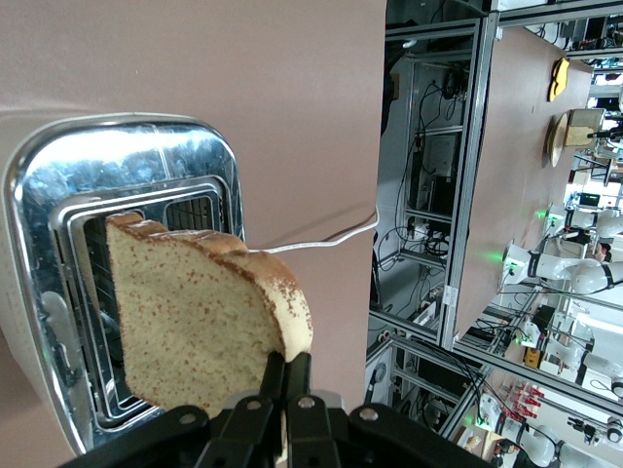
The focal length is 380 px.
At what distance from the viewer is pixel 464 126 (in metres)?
1.259

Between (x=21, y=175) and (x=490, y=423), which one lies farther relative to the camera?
(x=490, y=423)

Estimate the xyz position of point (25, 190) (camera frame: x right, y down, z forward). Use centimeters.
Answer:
(-14.4, -2.2, 18.6)

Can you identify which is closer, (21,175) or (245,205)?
(21,175)

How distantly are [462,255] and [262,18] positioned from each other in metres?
1.145

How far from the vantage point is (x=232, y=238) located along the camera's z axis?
189 mm

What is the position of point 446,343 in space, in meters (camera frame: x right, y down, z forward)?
(0.531, 0.434, 1.508)

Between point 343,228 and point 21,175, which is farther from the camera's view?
point 343,228

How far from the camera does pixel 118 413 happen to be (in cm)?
25.6

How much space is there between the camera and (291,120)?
566 millimetres

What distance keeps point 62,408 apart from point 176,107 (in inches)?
12.53

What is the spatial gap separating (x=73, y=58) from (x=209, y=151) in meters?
0.196

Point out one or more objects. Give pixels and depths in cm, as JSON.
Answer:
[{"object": "brown wholegrain bread slice", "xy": [186, 322], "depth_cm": 19.3}]

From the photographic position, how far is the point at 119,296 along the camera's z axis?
0.220 meters

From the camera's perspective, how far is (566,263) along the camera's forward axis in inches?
68.21

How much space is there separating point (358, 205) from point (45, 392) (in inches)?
23.71

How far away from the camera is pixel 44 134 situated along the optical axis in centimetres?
19.4

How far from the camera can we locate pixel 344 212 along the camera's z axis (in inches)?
28.28
